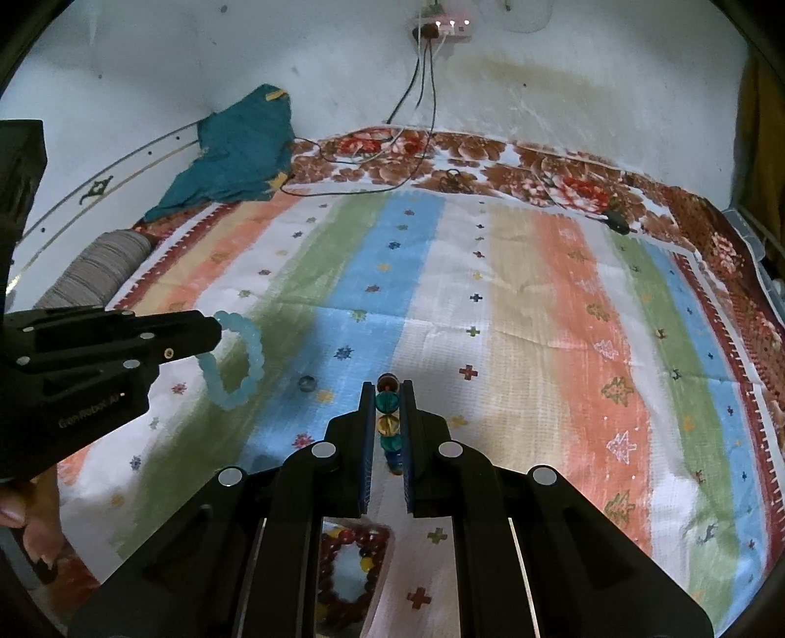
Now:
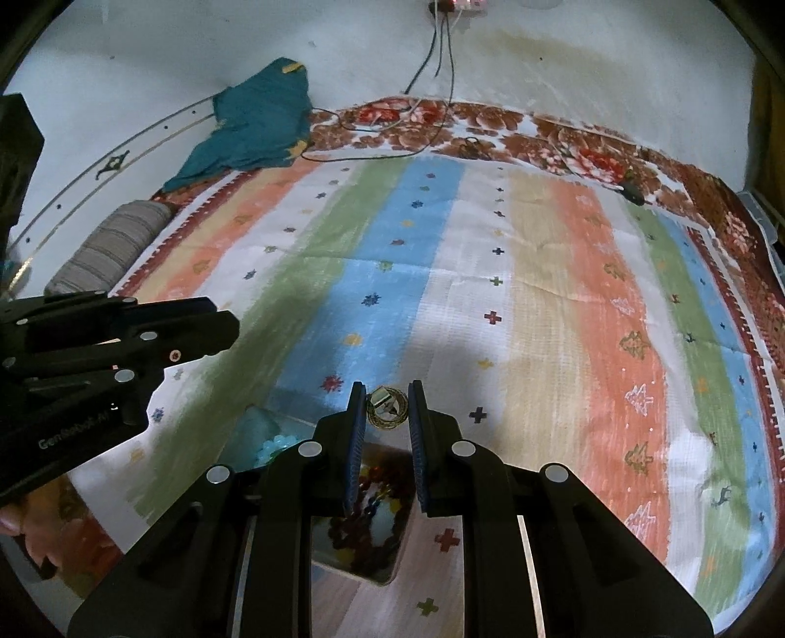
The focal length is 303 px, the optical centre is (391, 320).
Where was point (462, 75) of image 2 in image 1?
[445, 104]
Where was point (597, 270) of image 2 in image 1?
[579, 311]
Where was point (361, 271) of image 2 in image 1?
[334, 320]
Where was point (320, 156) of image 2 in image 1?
[299, 190]
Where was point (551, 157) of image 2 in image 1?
[533, 188]
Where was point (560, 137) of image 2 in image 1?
[543, 166]
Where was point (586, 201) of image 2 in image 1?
[569, 235]
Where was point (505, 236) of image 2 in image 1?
[483, 279]
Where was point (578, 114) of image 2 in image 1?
[562, 141]
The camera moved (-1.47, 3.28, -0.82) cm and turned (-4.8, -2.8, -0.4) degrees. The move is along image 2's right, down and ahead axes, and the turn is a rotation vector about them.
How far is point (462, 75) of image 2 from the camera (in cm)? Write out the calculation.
Match in image 1: (445, 104)
Lens distortion: too large to triangulate
Depth by eye ≈ 69.1 cm
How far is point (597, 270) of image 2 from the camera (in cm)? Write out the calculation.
Match in image 1: (579, 311)
Lens distortion: too large to triangulate
Depth by eye ≈ 36.4 cm
